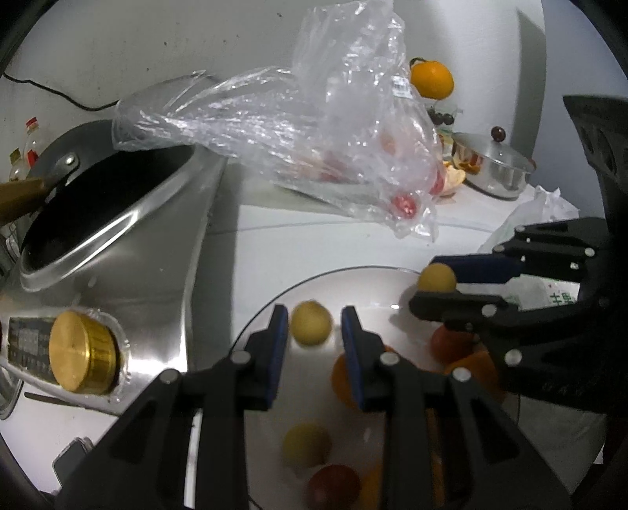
(1) distance camera the small yellow fruit located at x=310, y=322
Tell me briefly.
Solution: About 4.4 in from the camera.
(2) What's the z-distance of the lidded steel pot located at x=492, y=164 from the camera? Tell me briefly.
Solution: About 10.7 in from the camera.
(3) whats closer to the camera point x=358, y=75 or point x=372, y=351
Tell me briefly.
Solution: That's point x=372, y=351.
(4) In terms of depth, which comes first from the camera: point x=185, y=219 or point x=240, y=145? Tell me briefly.
Solution: Point x=185, y=219 is the nearer one.
(5) What distance is point x=204, y=78 from the camera at? Tell me briefly.
Solution: Around 10.1 in.
